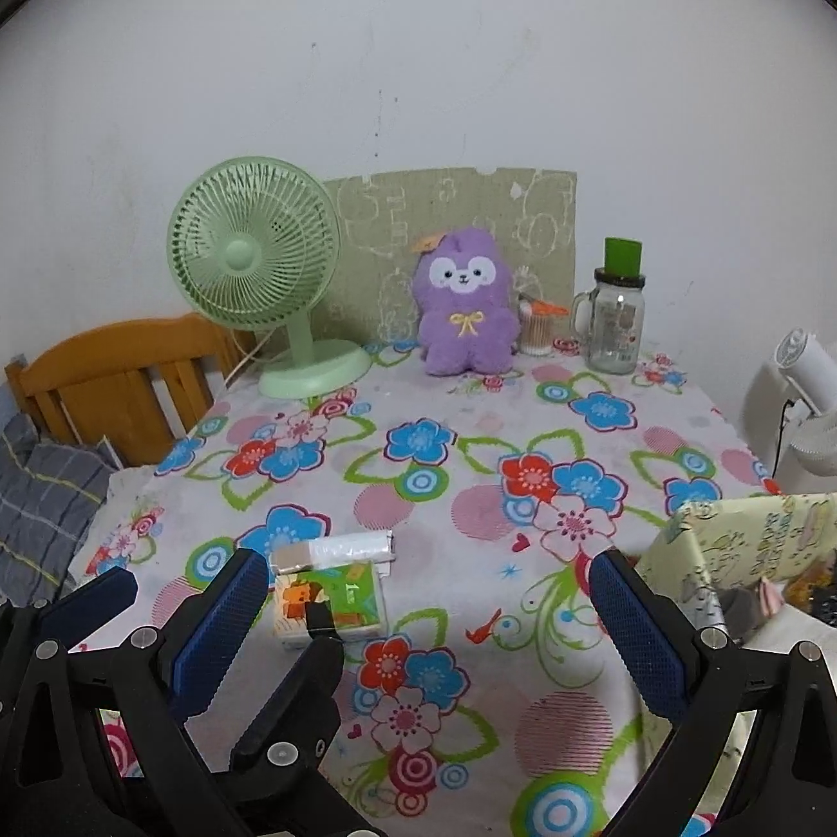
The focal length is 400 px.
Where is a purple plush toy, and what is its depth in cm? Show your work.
Position in the image: (461, 283)
Opposite edges: (419, 308), (508, 297)
Apparent span = √((508 - 419)² + (308 - 297)²) = 90 px
Physical span ≈ 12.3 cm
Distance = focal length · physical span / apparent span = 400 · 12.3 / 90 = 54.7 cm
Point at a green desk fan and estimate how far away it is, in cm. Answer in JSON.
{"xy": [253, 242], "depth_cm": 35.6}
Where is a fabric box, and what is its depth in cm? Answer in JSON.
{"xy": [722, 545], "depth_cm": 18.1}
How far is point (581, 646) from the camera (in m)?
0.217
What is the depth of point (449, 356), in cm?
51.6
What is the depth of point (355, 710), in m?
0.195
